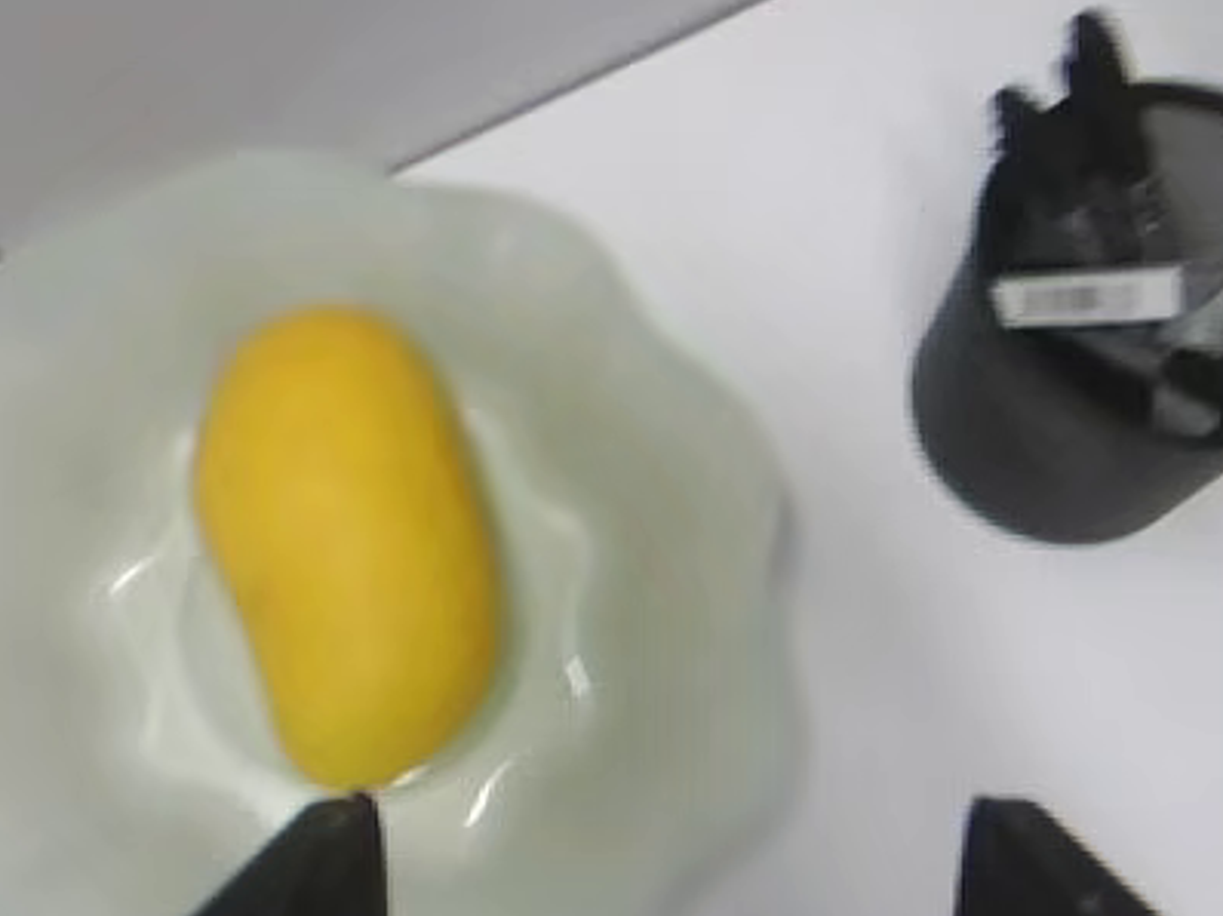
1. How far back from the lens is the mango? No need to be exact.
About 338 mm.
2. Determine whether the mango is narrower than 26 mm. Return a boolean.
False
3. What is the maximum extent of the mango? No need to be exact.
Estimated 108 mm.
4. Calculate the distance from the pen holder located at column 1064, row 465 to the mango located at column 339, row 508. No need to be exact.
Roughly 161 mm.
